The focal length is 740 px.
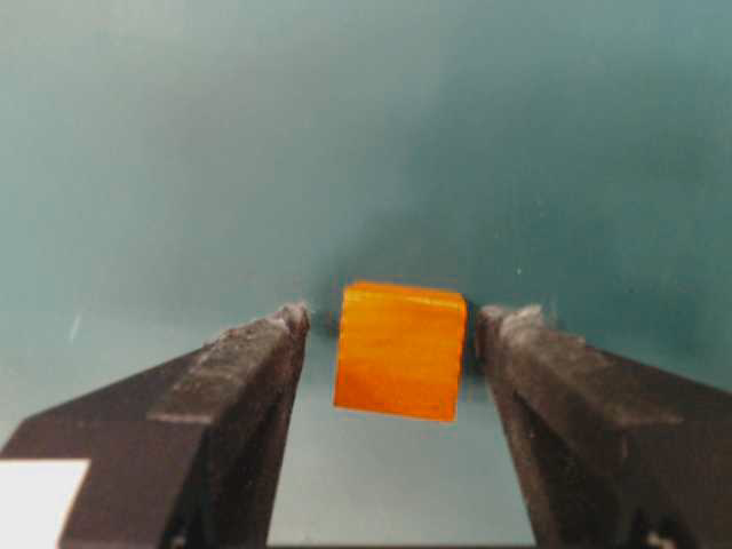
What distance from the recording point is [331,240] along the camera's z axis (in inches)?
6.55

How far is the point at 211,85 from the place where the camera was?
0.528 ft

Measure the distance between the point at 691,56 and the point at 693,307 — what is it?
0.052 meters

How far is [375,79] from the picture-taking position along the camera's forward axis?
0.518 ft

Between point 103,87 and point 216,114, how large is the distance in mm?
26

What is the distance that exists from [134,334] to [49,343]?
0.065ft

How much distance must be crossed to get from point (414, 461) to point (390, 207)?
0.058 meters

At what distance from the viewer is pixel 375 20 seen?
0.156 meters

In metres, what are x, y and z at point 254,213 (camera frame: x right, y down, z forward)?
(-0.024, -0.016, 0.167)

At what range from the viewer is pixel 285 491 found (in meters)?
0.173

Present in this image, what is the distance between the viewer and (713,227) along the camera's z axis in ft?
0.511

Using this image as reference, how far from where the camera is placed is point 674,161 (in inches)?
6.09

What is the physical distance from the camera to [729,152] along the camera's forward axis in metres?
0.154

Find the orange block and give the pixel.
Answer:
[400, 350]

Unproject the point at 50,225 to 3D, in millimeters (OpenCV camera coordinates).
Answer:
(-70, -13, 168)
